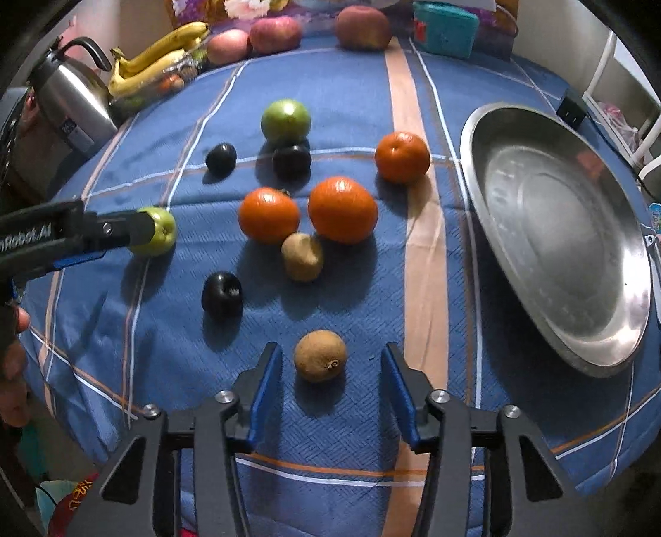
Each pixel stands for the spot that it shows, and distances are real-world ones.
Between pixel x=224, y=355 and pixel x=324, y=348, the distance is 66 millimetres.
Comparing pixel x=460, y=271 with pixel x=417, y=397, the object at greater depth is pixel x=460, y=271.
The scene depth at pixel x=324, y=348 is 116 millimetres.
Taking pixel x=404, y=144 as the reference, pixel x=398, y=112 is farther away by 42 millimetres.
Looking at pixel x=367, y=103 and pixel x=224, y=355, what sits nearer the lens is pixel x=224, y=355.
